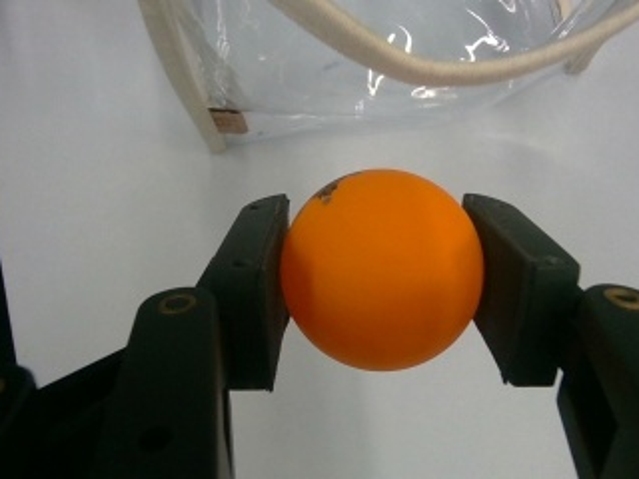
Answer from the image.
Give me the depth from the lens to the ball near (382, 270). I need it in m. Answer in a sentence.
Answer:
It's roughly 0.082 meters from the lens.
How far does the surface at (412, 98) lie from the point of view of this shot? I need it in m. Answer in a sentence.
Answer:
I'd estimate 0.283 meters.
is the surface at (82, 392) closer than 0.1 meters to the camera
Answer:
Yep
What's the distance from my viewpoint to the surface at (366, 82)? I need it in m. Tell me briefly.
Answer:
About 0.286 meters.
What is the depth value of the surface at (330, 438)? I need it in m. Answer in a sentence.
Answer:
The depth is 0.288 meters.
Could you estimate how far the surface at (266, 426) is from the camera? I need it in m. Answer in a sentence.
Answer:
Its depth is about 0.293 meters.
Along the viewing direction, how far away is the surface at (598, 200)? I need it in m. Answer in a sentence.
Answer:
It's about 0.270 meters away.
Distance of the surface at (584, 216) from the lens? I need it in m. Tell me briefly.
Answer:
Close to 0.271 meters.
